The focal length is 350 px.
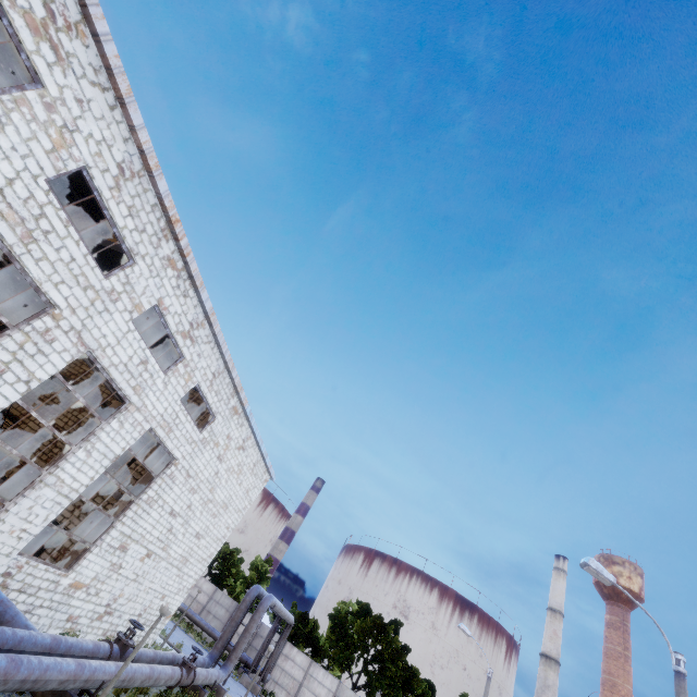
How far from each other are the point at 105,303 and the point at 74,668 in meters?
9.50

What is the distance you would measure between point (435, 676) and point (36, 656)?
97766mm

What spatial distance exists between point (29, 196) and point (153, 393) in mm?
7459

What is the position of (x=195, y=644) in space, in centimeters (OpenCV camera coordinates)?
(-1269, 2453, 2891)

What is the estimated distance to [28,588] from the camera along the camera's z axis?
11.6 metres

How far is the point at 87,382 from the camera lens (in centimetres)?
2016

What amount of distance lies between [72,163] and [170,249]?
357 centimetres

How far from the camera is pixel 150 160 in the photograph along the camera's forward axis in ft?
32.9

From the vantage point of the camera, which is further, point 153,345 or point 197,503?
point 153,345

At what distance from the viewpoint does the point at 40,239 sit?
28.2ft

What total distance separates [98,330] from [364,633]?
125 feet

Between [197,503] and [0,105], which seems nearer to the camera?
[0,105]

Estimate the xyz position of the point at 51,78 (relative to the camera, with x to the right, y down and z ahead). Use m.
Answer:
(-6.63, -6.02, 7.78)

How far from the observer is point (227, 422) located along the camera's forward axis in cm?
1847

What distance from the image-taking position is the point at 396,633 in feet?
114

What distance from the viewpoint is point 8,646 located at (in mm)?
7867

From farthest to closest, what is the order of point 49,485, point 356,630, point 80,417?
point 356,630 → point 80,417 → point 49,485

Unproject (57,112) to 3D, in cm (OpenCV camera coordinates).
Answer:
(-674, -545, 806)

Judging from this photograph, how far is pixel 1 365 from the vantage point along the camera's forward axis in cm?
880

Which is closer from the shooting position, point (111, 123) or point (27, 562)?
point (111, 123)

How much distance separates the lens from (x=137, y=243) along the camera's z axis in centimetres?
1082

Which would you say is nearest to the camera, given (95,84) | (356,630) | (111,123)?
(95,84)

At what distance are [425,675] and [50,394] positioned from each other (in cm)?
9495
